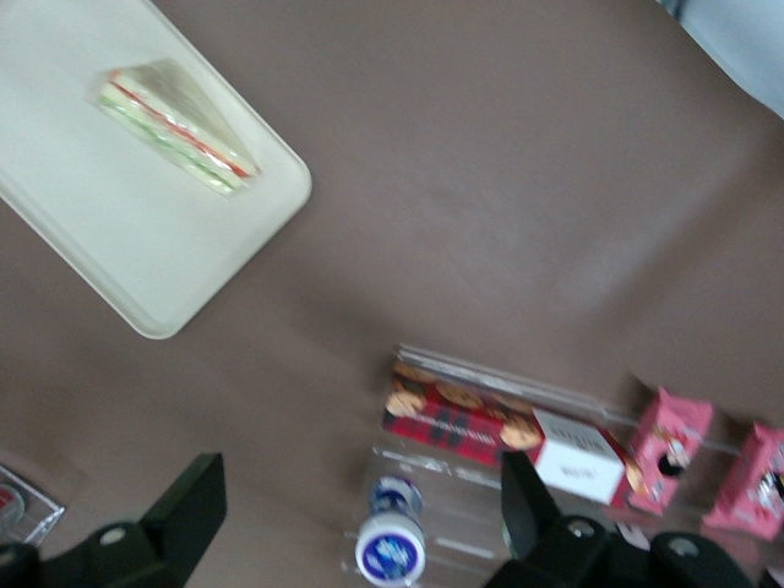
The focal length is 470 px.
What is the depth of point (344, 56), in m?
0.492
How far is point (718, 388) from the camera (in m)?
0.517
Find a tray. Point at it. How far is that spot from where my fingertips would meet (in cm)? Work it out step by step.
Where the fingertips would meet: pixel (367, 456), depth ~ 15.5 cm
Tray: pixel (112, 234), depth ~ 52.0 cm
Ahead = object depth - fingertip depth = 52.0 - 15.5 = 36.5 cm
Right of the fingertips ~ -30.7 cm
Down from the fingertips ~ -12.0 cm
Distance = sqrt(ahead**2 + right**2 + down**2) = sqrt(36.5**2 + (-30.7)**2 + (-12.0)**2) = 49.2 cm
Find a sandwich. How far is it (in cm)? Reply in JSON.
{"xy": [178, 126], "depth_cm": 46.3}
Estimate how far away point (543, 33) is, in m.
0.482
